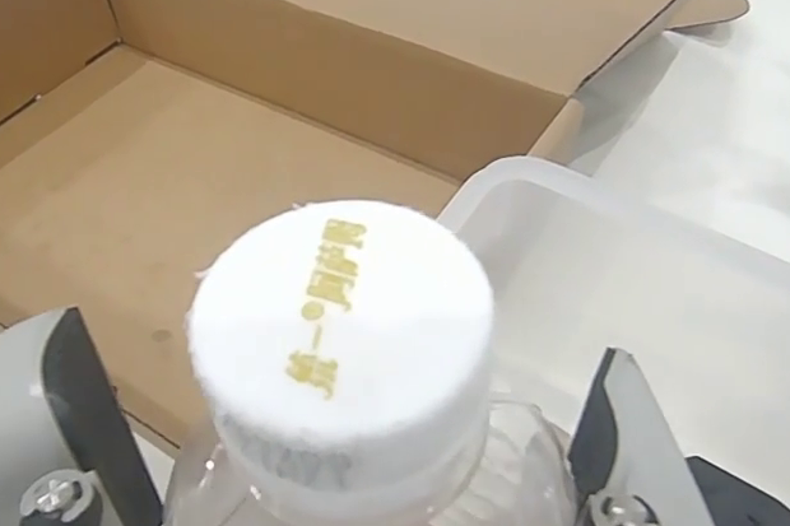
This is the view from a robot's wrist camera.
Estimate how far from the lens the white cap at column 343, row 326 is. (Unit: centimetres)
approximately 7.4 cm

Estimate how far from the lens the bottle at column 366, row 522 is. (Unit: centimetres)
approximately 8.2 cm

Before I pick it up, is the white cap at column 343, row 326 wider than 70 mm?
no

